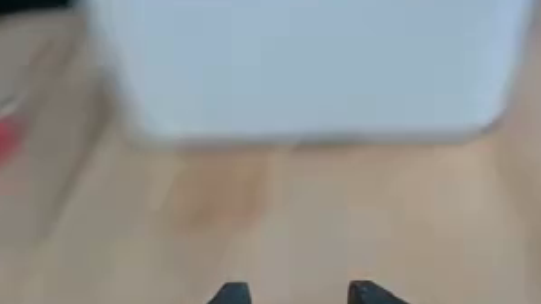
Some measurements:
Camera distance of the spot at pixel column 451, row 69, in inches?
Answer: 9.6 inches
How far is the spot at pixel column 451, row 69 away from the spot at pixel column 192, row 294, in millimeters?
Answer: 136 millimeters
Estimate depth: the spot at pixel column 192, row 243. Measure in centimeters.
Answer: 23.7 centimeters
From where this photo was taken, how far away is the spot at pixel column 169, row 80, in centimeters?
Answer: 26.0 centimeters
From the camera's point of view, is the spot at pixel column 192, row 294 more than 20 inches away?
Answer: No
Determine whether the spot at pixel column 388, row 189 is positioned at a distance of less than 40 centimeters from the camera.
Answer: Yes
